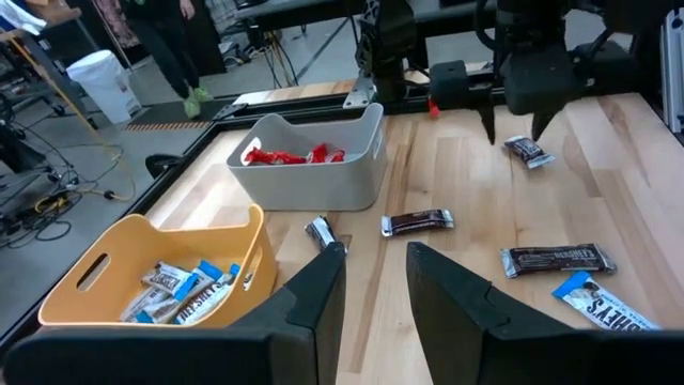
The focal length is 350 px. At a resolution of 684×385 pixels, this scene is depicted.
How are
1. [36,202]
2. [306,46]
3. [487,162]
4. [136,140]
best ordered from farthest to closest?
[306,46] > [136,140] > [36,202] > [487,162]

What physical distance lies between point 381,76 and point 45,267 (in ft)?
7.500

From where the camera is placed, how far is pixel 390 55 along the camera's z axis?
53.5cm

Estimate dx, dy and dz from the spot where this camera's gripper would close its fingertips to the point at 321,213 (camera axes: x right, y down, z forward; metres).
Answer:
(-0.041, 0.004, 0.344)

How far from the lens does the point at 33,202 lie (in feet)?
8.284

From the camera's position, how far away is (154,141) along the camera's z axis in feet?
9.715

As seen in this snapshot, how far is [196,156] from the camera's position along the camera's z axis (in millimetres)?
658

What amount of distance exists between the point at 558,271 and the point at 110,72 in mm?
4147

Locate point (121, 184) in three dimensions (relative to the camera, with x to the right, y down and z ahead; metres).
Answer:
(-1.615, -0.079, 2.479)

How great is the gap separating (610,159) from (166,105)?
13.069 feet

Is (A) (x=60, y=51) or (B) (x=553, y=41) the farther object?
(A) (x=60, y=51)

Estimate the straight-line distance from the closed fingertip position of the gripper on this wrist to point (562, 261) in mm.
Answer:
277

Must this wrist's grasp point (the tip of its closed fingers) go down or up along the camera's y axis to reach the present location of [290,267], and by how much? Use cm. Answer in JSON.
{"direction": "down", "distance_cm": 6.3}

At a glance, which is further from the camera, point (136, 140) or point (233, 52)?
point (233, 52)

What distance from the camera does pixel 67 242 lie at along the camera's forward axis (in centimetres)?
206.3

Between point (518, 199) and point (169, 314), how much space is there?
0.402 m

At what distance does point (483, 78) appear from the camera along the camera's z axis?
0.364 m

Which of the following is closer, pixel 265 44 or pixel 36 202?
pixel 265 44

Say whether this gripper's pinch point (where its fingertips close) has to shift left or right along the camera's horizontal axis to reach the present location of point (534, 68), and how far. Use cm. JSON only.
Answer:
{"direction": "right", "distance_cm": 15.3}

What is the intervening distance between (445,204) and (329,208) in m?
0.143

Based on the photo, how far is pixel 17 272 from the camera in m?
1.950

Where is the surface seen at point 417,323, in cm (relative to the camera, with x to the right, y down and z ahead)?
(2.0, 3.5, 9.4)

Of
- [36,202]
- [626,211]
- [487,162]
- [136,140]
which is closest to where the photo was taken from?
[626,211]

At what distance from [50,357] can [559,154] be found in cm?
50.5

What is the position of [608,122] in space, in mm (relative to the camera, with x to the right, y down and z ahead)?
(354, -98, 460)

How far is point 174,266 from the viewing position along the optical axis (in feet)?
1.383

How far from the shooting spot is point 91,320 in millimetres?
358
